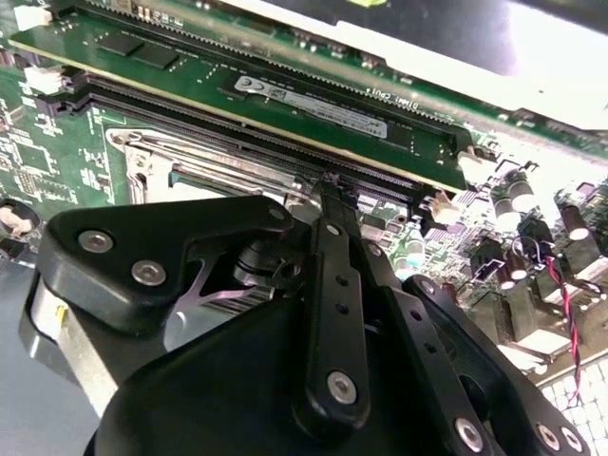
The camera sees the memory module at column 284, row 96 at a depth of one hundred fourteen millimetres.
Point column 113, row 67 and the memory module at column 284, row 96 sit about forty-eight millimetres from each other.
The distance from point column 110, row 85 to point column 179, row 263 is ninety-five millimetres.
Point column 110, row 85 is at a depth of one hundred thirty-seven millimetres.
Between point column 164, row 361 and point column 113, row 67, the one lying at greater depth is point column 113, row 67.
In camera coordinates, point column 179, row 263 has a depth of seventy-seven millimetres.
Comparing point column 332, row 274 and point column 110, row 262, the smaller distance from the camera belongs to point column 110, row 262.
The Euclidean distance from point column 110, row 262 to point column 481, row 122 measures one hundred eighteen millimetres.
